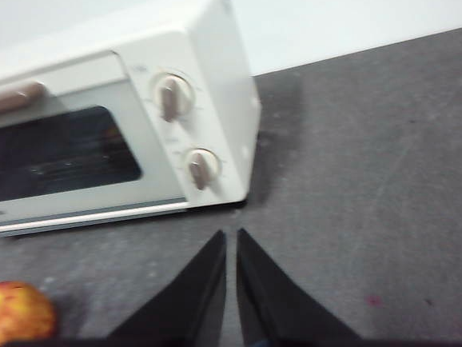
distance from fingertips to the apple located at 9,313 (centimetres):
25
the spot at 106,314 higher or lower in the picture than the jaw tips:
lower
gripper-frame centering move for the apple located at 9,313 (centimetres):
17 to the left, 15 down
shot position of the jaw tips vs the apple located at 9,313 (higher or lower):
higher
